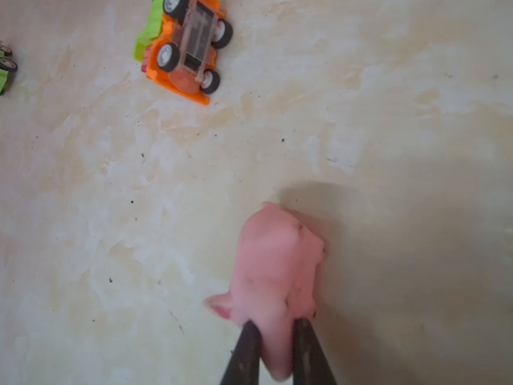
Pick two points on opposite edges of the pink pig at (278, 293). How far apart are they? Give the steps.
Physical span ≈ 3.0 cm
Edge pixels: (234, 271), (315, 312)
Span in pixels = √((315 − 234)² + (312 − 271)²) = 91 px
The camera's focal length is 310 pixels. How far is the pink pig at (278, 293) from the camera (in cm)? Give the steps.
Distance = focal length × physical span / span in pixels = 310 × 3.0 / 91 = 10.2 cm
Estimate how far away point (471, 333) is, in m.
0.087
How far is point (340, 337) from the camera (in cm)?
10.4
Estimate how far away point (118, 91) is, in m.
0.186
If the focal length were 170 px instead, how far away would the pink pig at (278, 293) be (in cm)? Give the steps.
Distance = focal length × physical span / span in pixels = 170 × 3.0 / 91 = 5.6 cm
